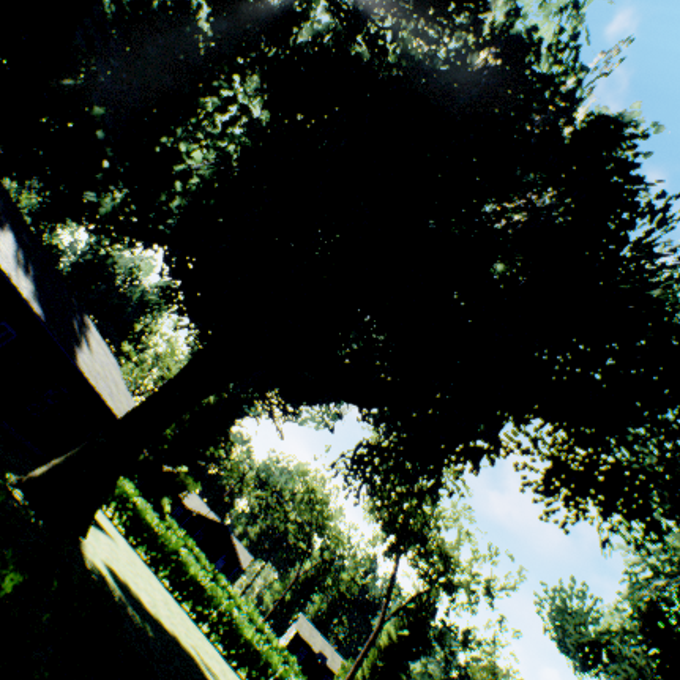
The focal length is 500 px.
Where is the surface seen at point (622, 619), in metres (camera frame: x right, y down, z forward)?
(14.58, 14.14, 28.22)

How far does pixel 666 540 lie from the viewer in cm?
2601

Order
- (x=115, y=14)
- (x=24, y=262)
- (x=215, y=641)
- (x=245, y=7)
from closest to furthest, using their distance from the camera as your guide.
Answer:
(x=115, y=14) → (x=245, y=7) → (x=24, y=262) → (x=215, y=641)

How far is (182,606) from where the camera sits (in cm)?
2969

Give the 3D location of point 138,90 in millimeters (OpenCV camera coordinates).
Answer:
(-6166, -7626, 14512)

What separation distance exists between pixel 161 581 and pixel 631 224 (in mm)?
29419

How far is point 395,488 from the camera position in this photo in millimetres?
44103

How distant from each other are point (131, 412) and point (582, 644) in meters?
27.3

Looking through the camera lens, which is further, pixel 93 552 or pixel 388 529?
pixel 388 529

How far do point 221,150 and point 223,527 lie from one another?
73.6 metres

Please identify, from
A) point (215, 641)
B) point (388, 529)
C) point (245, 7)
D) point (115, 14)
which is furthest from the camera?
point (388, 529)

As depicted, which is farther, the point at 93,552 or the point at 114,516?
the point at 114,516

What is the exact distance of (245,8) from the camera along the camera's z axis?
15718mm

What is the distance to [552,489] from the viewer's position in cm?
1984

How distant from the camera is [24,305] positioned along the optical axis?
18.7 metres

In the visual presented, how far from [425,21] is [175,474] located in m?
42.5

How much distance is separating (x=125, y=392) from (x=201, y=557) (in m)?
29.8

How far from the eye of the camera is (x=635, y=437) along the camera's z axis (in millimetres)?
19237

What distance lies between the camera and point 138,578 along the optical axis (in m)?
23.6

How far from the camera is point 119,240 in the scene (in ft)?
112

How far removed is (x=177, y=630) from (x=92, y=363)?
12.0m

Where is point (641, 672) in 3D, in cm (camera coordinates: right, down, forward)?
(1405, 1525, 2581)

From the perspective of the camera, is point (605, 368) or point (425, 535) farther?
point (425, 535)
